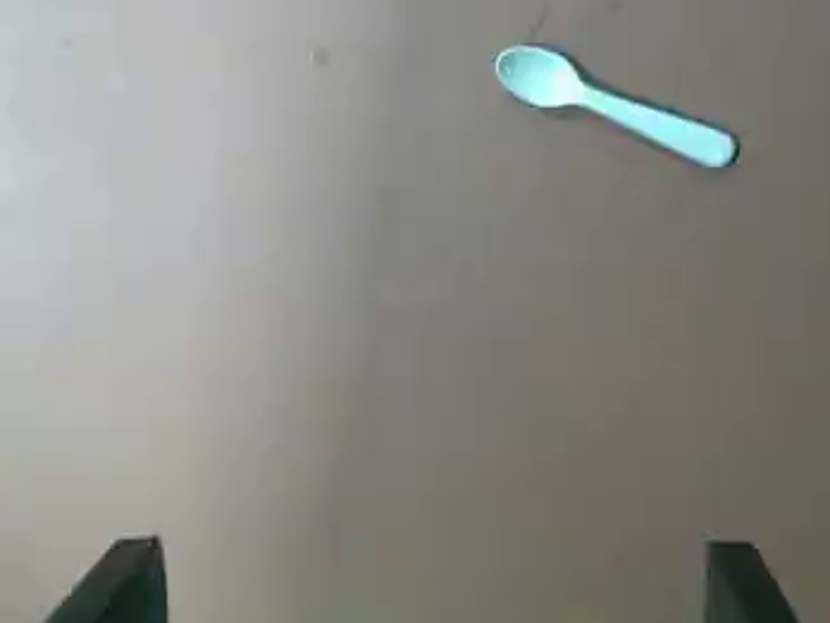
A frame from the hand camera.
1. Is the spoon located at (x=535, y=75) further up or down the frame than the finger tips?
up
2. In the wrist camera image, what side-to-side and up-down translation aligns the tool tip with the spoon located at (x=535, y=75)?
32mm right; 100mm up
